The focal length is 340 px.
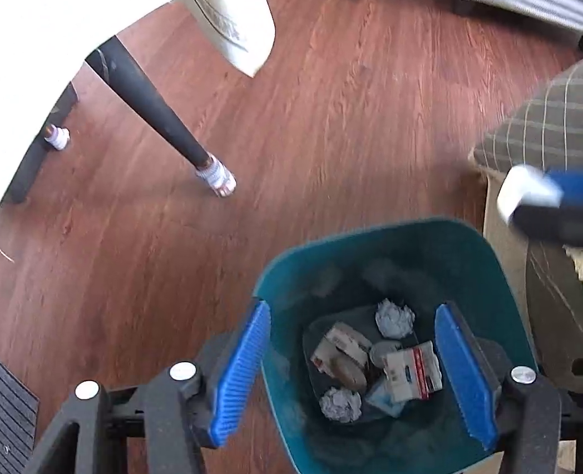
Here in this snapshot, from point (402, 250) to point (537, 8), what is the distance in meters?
0.989

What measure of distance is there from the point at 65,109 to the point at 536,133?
1.098 meters

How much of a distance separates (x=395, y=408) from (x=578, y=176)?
1.468 feet

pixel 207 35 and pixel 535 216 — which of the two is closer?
pixel 535 216

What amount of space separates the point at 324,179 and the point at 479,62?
0.592 meters

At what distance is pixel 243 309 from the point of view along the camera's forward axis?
1.846 ft

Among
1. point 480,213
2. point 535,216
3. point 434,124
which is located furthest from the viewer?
point 434,124

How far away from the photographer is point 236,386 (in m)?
0.088

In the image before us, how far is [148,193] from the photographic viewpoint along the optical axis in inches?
26.15

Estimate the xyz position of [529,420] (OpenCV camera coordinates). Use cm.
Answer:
(4.8, 4.1, 5.2)

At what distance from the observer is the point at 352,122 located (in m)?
0.688

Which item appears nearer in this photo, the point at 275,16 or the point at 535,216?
the point at 535,216

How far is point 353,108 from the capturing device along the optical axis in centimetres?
70.2

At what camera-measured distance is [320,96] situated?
723 mm

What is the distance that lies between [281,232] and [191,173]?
23.2 cm

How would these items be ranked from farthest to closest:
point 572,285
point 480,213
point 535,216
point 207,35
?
point 480,213
point 572,285
point 207,35
point 535,216

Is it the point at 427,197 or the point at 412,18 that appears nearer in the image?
the point at 427,197

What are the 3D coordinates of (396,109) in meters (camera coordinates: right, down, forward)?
(0.227, -0.282, 0.694)

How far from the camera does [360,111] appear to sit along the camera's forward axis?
698mm

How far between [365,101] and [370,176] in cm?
20.2

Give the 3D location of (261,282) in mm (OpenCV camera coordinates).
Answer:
(-25, 36, 275)

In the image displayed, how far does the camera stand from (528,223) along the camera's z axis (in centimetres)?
10.7

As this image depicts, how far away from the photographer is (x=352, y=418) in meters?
0.451
